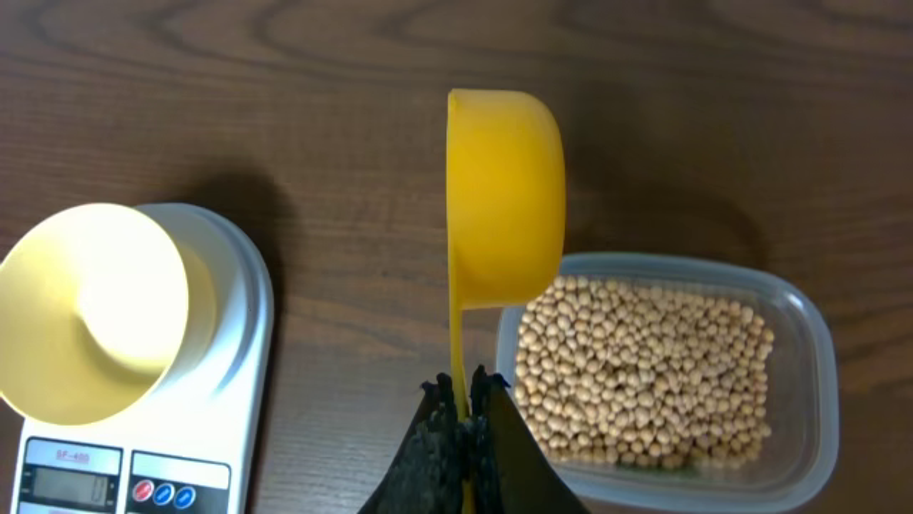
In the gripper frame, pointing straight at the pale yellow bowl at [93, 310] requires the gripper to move down.
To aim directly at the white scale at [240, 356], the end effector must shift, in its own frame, down.
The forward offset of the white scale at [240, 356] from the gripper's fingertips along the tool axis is 16.3 centimetres.
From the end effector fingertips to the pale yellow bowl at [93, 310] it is 29.4 centimetres.
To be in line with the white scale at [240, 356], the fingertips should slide 13.3 centimetres left.
